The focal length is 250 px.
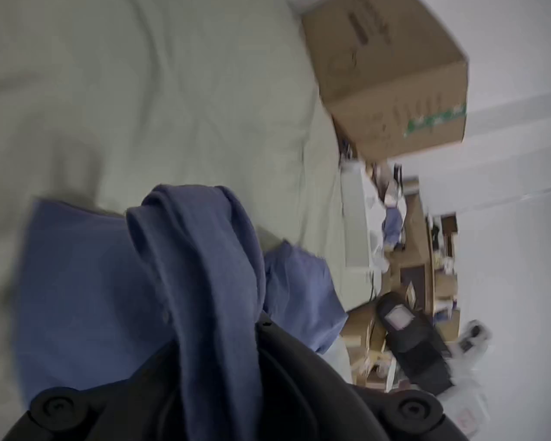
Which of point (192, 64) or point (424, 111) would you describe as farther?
point (424, 111)

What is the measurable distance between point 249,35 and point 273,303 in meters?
0.496

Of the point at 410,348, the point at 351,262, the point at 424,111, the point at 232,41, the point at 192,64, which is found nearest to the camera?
the point at 410,348

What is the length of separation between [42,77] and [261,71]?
1.265 ft

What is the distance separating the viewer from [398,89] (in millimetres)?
626

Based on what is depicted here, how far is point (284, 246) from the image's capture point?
0.312 meters

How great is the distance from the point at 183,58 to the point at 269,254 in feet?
0.902

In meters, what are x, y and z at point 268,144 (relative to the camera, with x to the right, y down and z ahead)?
(-0.009, -0.121, 0.383)

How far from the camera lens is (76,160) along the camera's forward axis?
0.144 metres

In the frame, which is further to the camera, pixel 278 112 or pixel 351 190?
pixel 351 190

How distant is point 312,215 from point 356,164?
34.2cm

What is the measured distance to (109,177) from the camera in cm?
16.8

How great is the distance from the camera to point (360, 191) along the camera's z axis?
65.1 cm

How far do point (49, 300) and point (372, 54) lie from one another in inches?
36.12

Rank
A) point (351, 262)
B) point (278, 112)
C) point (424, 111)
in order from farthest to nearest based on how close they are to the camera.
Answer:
point (424, 111)
point (351, 262)
point (278, 112)

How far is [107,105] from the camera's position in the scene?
168 mm

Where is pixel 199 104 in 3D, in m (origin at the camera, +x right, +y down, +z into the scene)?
(-0.090, -0.141, 0.266)

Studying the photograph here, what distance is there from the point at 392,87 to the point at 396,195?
0.549m

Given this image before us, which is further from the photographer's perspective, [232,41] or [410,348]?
[232,41]

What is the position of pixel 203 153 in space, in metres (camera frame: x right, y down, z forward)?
(-0.080, -0.076, 0.262)

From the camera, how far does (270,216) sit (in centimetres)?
35.4

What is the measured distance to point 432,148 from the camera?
0.956m

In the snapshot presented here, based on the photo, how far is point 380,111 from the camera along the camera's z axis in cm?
73.4
